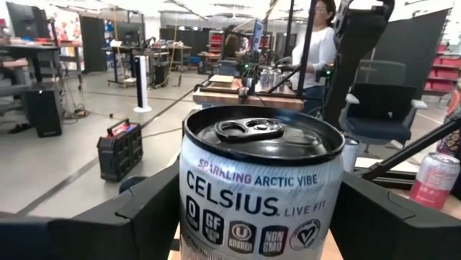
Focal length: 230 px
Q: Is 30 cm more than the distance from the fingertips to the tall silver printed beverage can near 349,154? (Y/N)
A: N.
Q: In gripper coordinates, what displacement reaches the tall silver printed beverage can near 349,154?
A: Right 23.3 cm; down 15.4 cm; forward 34.2 cm.
